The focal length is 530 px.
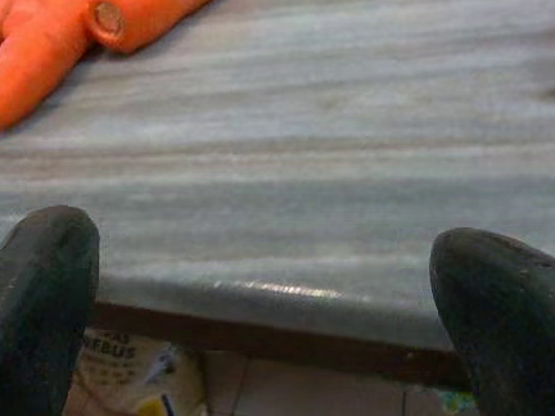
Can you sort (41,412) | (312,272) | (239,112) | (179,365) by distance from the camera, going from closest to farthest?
(41,412)
(312,272)
(239,112)
(179,365)

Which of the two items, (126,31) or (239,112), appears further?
(126,31)

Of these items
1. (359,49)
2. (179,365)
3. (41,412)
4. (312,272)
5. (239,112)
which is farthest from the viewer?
(179,365)

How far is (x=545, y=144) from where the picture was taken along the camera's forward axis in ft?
0.62

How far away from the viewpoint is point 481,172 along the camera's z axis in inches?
7.05

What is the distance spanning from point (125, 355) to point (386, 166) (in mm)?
752

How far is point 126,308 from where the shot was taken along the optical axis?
16.3 cm

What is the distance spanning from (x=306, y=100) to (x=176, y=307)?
11.8 centimetres

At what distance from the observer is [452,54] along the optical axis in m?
0.26

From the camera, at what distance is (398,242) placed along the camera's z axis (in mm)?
158

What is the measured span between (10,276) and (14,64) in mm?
213

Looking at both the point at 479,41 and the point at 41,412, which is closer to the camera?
the point at 41,412

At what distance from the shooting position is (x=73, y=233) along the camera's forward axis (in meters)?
0.09

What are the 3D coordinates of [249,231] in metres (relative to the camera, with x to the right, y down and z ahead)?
(-0.009, 0.008, 0.169)

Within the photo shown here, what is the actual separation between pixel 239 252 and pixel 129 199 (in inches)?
2.12

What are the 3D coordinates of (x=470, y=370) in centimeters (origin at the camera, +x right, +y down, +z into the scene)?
(3.3, 2.8, 9.1)

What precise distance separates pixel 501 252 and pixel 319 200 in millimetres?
95

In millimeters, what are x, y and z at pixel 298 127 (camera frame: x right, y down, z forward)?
(9, -33, 216)

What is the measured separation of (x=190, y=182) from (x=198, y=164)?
1.2cm

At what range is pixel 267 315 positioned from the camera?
0.489ft

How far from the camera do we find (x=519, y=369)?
75 mm

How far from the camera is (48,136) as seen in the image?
0.24 meters

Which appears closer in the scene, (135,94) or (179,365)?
(135,94)
